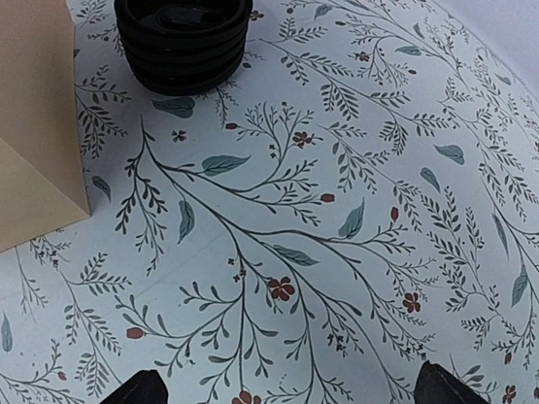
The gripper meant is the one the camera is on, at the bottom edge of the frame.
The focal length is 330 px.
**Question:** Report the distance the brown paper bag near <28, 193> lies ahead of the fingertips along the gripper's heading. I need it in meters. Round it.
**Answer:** 0.07 meters

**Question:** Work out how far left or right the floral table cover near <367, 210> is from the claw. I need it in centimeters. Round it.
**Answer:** 6 centimeters right

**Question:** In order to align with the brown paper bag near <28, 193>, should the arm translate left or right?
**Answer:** Left

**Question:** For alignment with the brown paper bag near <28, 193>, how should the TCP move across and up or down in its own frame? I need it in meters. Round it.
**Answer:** 0.13 meters left; 0.04 meters up

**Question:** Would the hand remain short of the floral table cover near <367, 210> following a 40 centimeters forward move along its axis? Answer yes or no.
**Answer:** No

